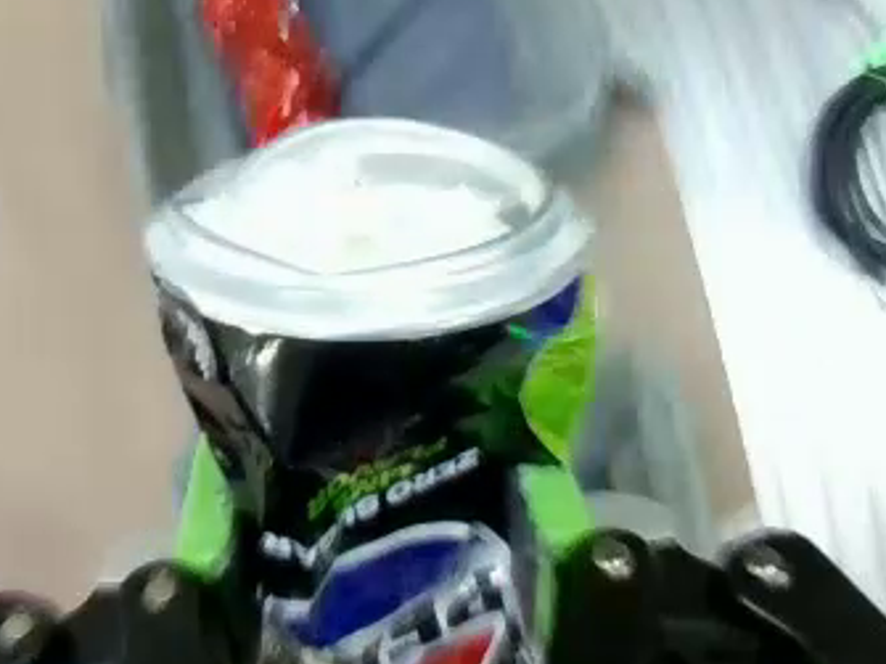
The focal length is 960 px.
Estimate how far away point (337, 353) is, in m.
0.108
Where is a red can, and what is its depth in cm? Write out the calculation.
Pixel: (249, 11)
Opposite edges: (220, 57), (308, 21)
Span in pixels = sqrt((308 - 220)^2 + (57 - 21)^2) = 95 px
Real span ≈ 5.2 cm
Distance from the camera = focal length * real span / span in pixels = 960 * 5.2 / 95 = 52.5 cm
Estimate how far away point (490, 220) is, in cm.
12.0
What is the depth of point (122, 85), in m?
0.470
